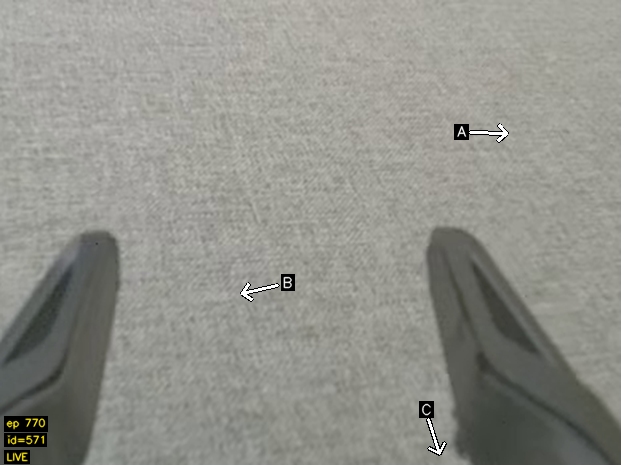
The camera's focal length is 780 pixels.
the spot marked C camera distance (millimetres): 128
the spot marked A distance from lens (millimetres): 195
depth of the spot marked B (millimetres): 141
